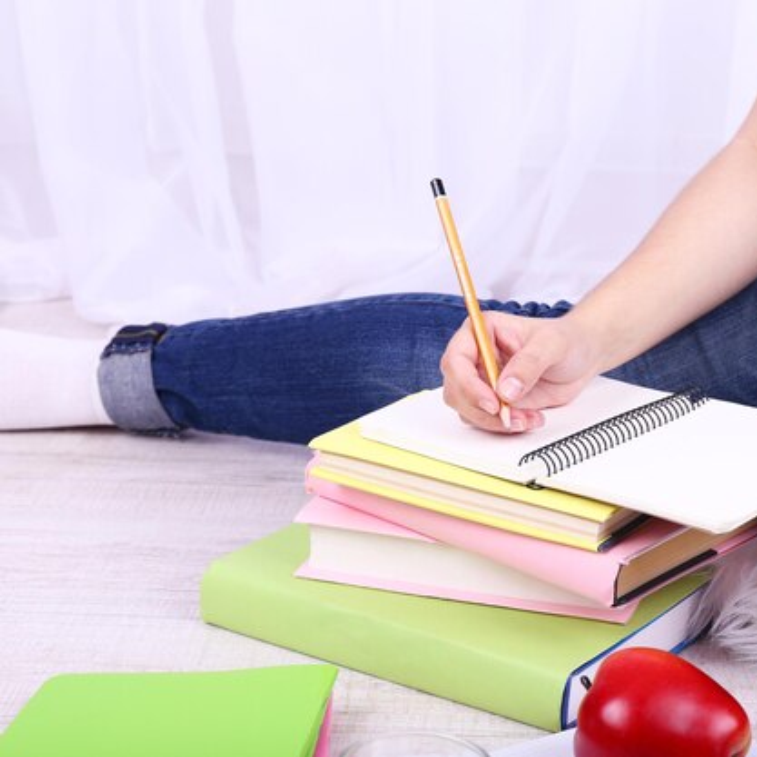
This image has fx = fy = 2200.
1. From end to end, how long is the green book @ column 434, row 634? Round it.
0.3 meters.
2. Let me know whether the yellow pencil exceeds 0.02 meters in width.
no
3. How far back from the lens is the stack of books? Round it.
About 1.3 meters.
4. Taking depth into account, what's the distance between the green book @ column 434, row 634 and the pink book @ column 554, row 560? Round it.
The distance is about 0.1 meters.
